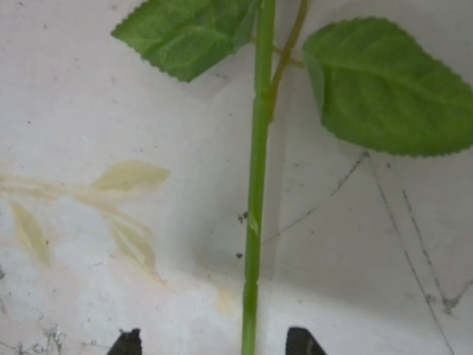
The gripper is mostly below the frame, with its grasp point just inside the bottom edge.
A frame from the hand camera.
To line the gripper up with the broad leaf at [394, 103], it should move 4.8 cm to the right and 6.2 cm up.
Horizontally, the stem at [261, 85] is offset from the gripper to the right.
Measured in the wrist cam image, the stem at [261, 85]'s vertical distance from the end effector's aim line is 6.2 cm up.
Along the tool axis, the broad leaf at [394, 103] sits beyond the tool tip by 2.1 cm.
